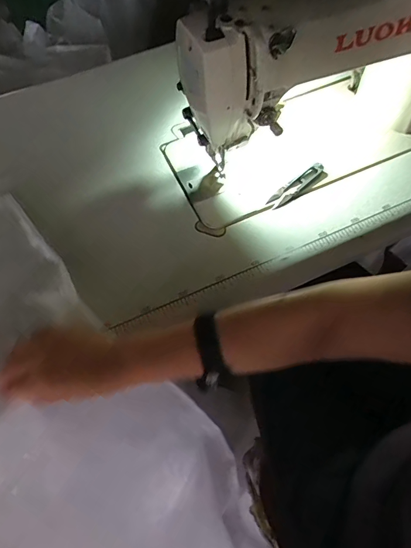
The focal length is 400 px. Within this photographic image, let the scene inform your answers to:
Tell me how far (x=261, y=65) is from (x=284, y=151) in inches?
26.61

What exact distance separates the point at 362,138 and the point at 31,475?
0.898m

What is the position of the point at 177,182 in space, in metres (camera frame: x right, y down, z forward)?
(-0.041, -0.136, 0.591)

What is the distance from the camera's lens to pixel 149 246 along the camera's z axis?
56.4cm

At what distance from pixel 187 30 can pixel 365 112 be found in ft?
1.726

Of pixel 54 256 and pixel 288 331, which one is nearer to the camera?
pixel 288 331

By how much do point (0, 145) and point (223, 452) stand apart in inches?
26.34

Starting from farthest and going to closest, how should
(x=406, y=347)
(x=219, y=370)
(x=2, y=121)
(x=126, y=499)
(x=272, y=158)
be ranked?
(x=272, y=158)
(x=2, y=121)
(x=126, y=499)
(x=219, y=370)
(x=406, y=347)

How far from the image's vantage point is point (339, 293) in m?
0.368

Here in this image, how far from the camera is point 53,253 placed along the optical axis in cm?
53.0

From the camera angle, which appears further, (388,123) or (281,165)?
(281,165)

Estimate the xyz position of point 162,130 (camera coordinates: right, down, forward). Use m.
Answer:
(-0.071, -0.236, 0.659)

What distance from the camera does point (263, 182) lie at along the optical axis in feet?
3.864

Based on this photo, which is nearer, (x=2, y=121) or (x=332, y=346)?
(x=332, y=346)

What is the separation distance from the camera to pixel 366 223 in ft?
1.812

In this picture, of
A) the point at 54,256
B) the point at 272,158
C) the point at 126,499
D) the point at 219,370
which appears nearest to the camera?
the point at 219,370

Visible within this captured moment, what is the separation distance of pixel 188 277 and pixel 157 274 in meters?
0.046

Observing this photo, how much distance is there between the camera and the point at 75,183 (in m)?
0.781

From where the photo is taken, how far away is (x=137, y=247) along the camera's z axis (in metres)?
0.567

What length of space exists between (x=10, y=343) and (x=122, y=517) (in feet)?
1.042

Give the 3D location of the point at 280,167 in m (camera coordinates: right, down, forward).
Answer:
(0.207, -0.294, 1.104)

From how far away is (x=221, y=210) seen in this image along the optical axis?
1.881 ft

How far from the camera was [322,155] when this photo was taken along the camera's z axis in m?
1.004
